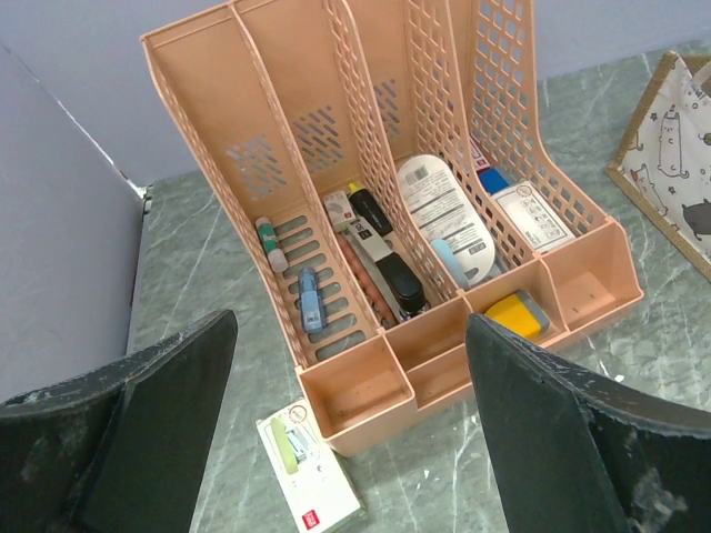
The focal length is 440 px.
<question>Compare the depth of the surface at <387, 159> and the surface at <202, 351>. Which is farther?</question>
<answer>The surface at <387, 159>.</answer>
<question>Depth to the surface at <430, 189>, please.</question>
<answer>About 50.6 centimeters.</answer>
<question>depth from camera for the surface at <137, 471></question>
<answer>About 8.9 centimeters.</answer>
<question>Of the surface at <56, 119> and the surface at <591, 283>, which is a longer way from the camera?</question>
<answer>The surface at <56, 119>.</answer>
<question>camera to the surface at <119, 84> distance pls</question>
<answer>About 55.3 centimeters.</answer>
